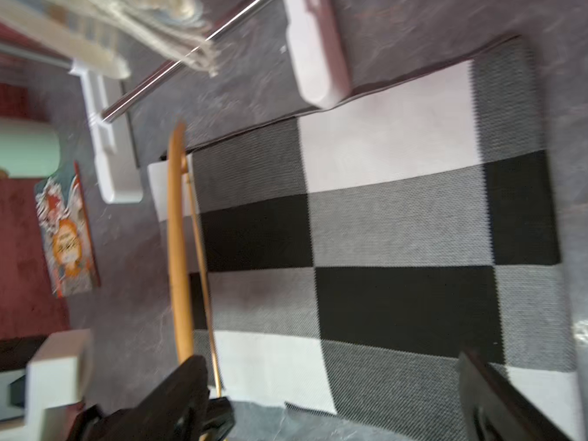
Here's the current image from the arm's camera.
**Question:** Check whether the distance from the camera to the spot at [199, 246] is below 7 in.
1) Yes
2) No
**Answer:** 2

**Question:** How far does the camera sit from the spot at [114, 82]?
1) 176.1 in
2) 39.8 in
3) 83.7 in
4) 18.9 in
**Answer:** 4

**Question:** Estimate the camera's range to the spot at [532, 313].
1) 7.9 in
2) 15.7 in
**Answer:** 1

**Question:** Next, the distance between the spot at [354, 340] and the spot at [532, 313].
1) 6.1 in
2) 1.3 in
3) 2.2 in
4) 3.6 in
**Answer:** 1

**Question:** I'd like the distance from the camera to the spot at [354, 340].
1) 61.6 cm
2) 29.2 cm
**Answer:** 2

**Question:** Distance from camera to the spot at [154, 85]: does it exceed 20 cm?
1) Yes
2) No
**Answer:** 1

